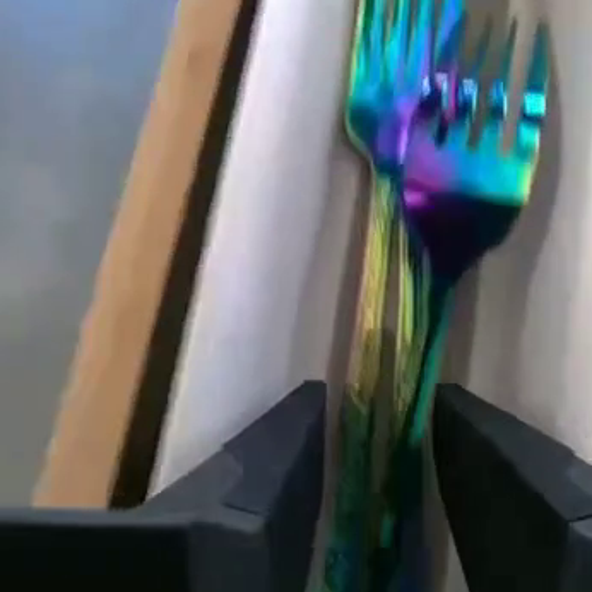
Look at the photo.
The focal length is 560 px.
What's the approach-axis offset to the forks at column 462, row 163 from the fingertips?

0.9 centimetres.

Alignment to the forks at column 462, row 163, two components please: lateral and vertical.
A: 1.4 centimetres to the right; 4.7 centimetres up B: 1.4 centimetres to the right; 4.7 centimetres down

A

